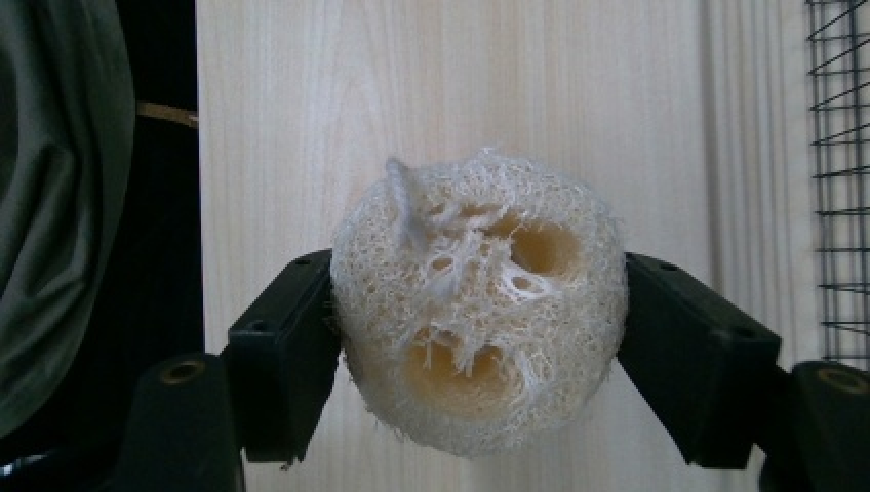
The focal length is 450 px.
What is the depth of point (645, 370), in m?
0.083
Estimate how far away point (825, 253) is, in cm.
16.7
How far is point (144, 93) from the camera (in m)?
0.298
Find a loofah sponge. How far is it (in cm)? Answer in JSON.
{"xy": [481, 292], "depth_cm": 7.1}
